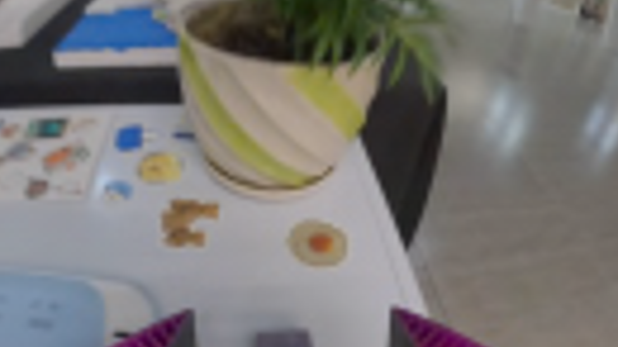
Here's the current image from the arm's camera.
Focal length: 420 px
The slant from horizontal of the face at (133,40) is 4 degrees.
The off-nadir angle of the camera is 52 degrees.
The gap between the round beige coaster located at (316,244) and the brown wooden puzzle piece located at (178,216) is 2.8 inches.
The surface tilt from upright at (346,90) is 2 degrees.
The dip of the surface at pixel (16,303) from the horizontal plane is 2 degrees.
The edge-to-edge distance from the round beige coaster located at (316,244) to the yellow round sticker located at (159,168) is 5.1 inches.
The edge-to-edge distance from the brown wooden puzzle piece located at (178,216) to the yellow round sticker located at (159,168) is 1.3 inches.
